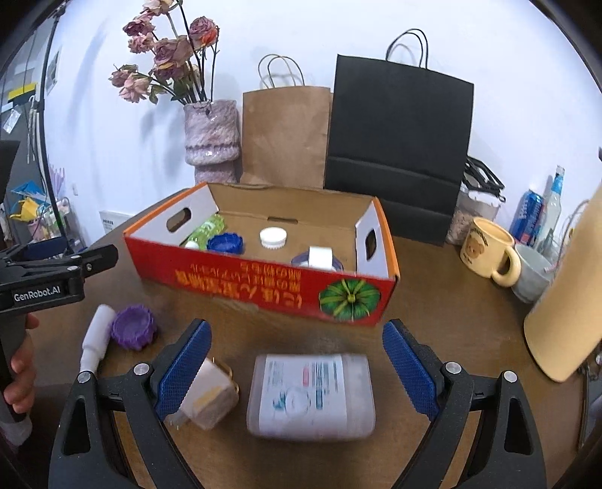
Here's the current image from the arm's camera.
Operator: What's the distance to the point at column 201, row 262 from the camera position (inches)?
Robot: 8.8 in
Operator: depth from camera for the point at column 219, row 235
Use inches.
Robot: 13.2 in
Operator: Tell me the distance from the viewpoint to the point at column 305, row 302. Use inches.
Robot: 8.9 in
Operator: Say the depth of the point at column 400, row 351. Use inches.
Robot: 3.4 in
Operator: At what distance from the camera does the point at column 218, row 392 appear (inches)?
Robot: 5.1 in
Operator: How far back from the lens is the point at column 146, row 118 (inches)?
Robot: 21.4 in
Operator: Say the depth of the point at column 438, row 162. Use inches.
Robot: 12.6 in
Operator: Between the point at column 146, row 118 and the point at column 219, row 235, what's the distance (inches)?
Robot: 23.9 in
